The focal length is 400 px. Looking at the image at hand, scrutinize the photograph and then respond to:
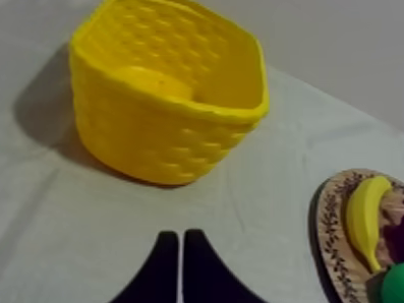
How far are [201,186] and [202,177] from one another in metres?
0.015

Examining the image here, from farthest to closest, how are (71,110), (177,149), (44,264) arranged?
(71,110), (177,149), (44,264)

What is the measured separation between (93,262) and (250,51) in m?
0.301

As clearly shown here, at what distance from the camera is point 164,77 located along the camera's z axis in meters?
0.533

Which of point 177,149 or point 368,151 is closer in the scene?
point 177,149

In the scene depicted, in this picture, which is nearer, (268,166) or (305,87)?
(268,166)

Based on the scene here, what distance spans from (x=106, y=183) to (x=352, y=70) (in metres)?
0.527

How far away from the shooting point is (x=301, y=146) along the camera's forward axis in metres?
0.547

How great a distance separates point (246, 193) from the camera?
0.440 meters

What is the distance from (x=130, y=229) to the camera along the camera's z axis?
348 millimetres

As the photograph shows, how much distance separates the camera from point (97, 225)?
339mm

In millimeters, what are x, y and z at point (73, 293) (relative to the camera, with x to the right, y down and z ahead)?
(-99, 112, 284)

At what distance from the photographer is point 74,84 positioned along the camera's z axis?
1.170 feet

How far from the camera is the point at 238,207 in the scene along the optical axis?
42.0cm

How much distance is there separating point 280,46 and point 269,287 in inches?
18.62

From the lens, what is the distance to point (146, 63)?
0.527 meters

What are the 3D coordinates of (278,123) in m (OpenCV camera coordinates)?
(0.112, -0.041, 0.569)
